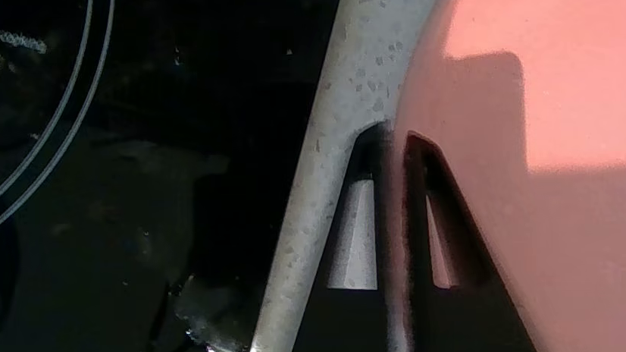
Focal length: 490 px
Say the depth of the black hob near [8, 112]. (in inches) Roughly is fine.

6

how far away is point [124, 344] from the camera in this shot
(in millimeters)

156

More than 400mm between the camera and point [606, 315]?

No.

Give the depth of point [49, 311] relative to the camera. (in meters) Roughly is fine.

0.15

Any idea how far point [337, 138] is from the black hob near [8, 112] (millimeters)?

94

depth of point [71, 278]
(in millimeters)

152

